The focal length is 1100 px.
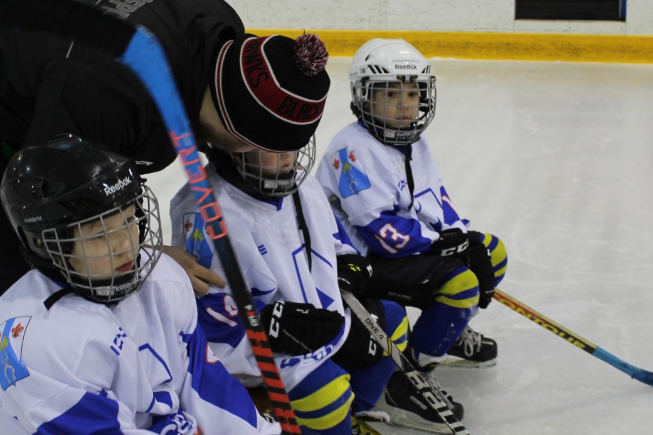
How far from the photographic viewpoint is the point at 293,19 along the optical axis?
7.33 meters

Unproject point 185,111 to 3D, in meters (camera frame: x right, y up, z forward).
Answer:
(-0.23, 0.17, 1.81)

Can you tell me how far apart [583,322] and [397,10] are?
438 centimetres

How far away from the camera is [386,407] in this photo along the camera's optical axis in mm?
2607

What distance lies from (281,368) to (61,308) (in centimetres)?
57

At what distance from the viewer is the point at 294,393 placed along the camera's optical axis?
205 cm

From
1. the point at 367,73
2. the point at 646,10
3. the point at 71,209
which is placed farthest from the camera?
the point at 646,10

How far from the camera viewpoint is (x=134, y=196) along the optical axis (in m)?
1.56

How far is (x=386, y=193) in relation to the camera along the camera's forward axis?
8.40 feet

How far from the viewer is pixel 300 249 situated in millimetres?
2115

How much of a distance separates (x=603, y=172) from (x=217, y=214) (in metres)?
3.03

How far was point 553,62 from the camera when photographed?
686cm

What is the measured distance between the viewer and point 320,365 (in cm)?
206

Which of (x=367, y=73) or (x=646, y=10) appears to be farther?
(x=646, y=10)

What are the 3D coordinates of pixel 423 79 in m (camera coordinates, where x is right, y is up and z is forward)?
(0.22, 0.32, 2.57)

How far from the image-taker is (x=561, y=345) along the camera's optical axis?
9.70 ft

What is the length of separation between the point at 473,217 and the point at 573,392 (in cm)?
129

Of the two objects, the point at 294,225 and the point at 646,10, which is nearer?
the point at 294,225

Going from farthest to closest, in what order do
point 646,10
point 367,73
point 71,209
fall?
point 646,10
point 367,73
point 71,209

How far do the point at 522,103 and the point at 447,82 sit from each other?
71 cm

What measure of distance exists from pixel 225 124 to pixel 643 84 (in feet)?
15.7

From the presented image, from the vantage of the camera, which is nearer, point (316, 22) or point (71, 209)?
point (71, 209)

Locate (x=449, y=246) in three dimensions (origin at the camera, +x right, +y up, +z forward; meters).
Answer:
(0.29, -0.07, 2.60)
